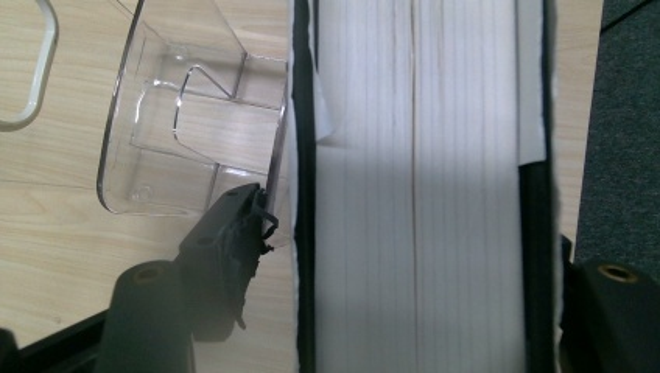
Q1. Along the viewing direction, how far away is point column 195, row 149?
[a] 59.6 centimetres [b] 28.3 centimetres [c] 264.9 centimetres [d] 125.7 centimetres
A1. [b]

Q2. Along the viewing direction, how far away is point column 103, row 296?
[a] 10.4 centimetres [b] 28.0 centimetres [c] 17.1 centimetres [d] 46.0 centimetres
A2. [b]

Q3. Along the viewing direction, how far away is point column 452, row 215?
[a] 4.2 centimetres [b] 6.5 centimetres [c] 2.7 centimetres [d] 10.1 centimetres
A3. [b]

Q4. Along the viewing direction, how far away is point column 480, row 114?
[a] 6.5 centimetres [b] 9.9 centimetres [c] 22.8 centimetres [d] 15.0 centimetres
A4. [a]

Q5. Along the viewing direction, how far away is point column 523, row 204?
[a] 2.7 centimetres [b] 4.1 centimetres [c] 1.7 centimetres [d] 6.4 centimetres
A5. [d]

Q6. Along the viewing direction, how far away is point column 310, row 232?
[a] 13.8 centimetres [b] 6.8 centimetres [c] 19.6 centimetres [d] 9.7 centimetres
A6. [b]

